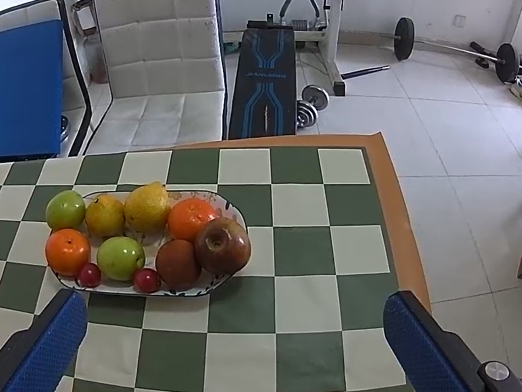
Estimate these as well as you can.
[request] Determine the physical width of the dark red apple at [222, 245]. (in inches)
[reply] Somewhere near 2.4 inches.
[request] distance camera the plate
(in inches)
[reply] About 16.3 inches.
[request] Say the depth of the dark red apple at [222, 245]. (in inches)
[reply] I'd say 15.1 inches.
